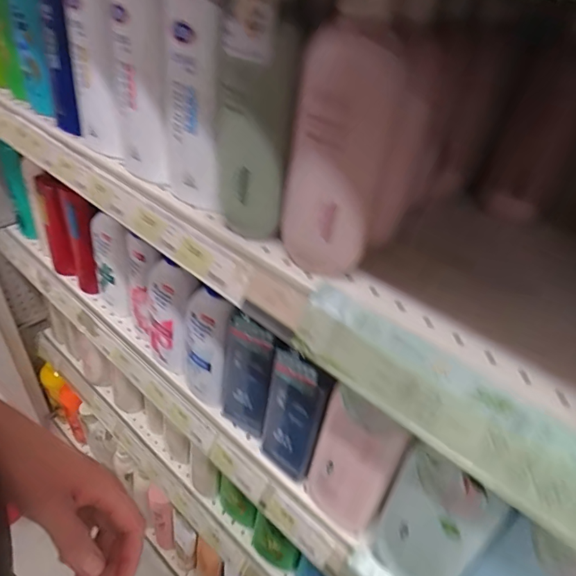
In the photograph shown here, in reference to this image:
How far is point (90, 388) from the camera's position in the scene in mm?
972

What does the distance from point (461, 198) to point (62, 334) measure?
35.76 inches

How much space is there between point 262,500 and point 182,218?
354 millimetres

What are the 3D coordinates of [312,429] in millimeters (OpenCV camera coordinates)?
(26, 150, 473)

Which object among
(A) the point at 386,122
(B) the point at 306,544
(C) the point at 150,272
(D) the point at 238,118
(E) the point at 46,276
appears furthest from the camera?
(E) the point at 46,276

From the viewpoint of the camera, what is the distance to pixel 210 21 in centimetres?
33.5

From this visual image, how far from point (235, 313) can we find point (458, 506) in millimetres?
280

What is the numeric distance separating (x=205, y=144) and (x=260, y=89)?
3.54 inches

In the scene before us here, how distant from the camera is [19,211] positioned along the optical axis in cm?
82.5

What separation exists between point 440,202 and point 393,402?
0.262m

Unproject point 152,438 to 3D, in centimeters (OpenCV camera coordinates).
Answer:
(-27.0, 29.9, 88.3)

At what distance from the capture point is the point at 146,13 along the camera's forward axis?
0.376 meters

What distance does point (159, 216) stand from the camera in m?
0.438

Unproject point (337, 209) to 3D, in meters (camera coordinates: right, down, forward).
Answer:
(0.037, -0.058, 0.330)

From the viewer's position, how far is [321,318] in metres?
0.340

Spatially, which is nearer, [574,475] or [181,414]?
[574,475]

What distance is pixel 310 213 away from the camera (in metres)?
0.341

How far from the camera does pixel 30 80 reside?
22.27 inches

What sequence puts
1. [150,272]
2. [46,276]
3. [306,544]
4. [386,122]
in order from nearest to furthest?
1. [386,122]
2. [306,544]
3. [150,272]
4. [46,276]

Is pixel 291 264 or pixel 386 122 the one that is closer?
pixel 386 122

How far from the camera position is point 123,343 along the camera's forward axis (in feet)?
2.272

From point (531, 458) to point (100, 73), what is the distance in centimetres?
49.9
